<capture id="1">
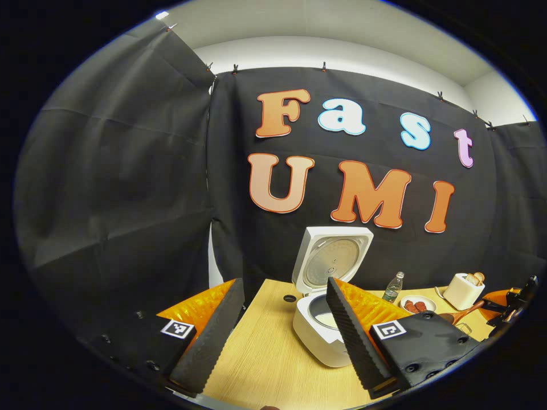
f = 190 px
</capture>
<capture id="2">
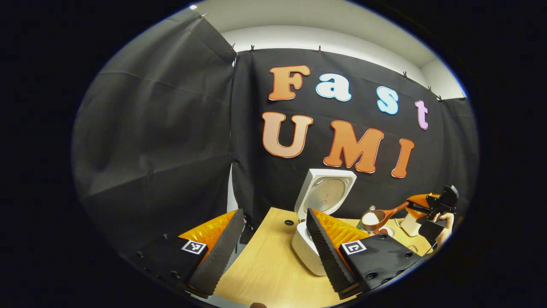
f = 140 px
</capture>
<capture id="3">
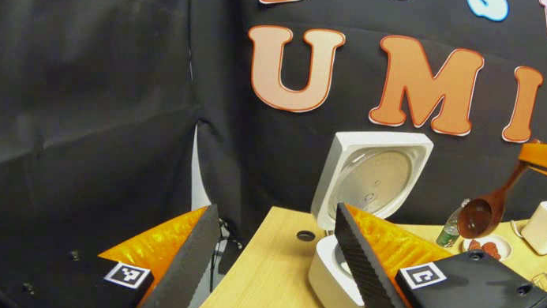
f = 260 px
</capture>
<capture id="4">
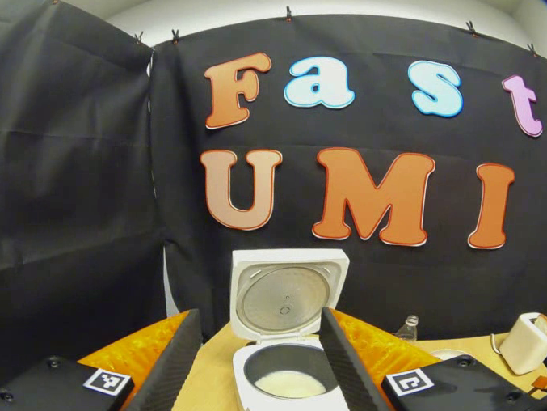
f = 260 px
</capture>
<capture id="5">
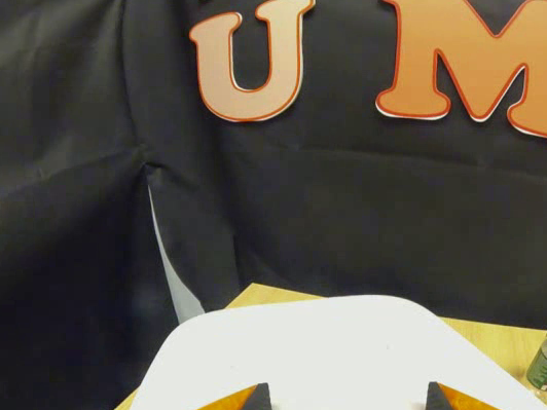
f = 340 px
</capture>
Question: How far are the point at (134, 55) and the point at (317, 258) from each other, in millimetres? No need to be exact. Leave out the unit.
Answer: 794

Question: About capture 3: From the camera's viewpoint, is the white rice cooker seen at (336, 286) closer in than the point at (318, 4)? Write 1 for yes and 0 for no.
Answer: 1

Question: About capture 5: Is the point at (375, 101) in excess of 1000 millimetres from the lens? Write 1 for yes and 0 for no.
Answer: 0

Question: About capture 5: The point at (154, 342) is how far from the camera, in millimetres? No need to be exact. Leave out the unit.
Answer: 891

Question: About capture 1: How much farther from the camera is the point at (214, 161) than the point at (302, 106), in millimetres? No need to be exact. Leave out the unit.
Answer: 144

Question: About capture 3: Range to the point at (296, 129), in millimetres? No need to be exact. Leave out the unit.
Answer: 871

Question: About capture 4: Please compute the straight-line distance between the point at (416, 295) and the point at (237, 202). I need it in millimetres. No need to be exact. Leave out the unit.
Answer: 733

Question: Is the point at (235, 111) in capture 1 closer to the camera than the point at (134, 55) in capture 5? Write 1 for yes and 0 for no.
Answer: 0

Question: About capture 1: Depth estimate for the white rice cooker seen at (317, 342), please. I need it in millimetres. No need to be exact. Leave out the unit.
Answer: 314

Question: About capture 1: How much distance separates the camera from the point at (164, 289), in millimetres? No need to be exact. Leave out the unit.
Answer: 599

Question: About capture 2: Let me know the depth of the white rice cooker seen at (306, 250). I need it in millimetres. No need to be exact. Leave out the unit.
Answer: 359

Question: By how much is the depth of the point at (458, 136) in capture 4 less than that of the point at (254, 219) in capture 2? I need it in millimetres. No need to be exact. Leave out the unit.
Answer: 439

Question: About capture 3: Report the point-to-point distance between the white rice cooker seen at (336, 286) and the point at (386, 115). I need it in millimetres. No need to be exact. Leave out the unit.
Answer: 592

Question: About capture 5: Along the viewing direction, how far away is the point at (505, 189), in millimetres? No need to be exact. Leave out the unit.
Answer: 436

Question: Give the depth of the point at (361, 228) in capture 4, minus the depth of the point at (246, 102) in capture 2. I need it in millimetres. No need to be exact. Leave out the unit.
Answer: -150

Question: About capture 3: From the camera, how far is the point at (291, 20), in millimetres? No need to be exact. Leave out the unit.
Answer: 724

